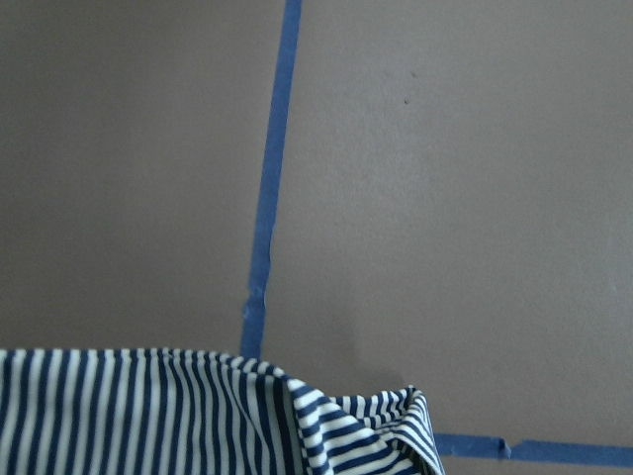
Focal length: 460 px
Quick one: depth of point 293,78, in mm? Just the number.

262

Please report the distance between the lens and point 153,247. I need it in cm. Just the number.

21.7

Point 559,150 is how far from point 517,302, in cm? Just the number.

10.7

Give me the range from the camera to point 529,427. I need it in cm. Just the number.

23.0

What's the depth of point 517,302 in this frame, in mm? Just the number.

250

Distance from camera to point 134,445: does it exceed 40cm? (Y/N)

N.

